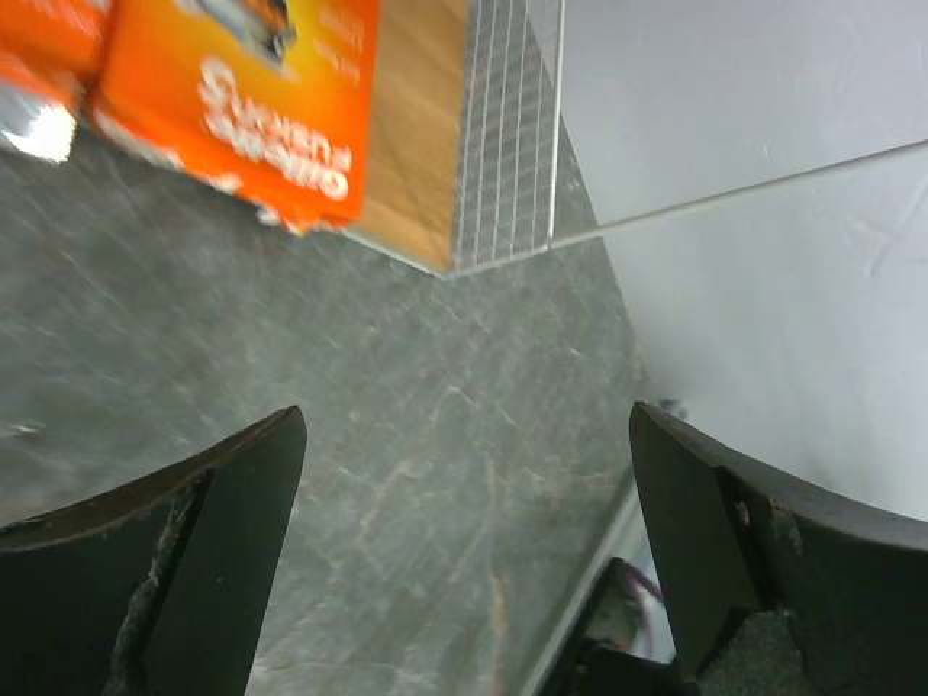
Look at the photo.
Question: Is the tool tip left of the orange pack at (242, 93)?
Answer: No.

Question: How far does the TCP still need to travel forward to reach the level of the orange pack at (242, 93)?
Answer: 12.5 cm.

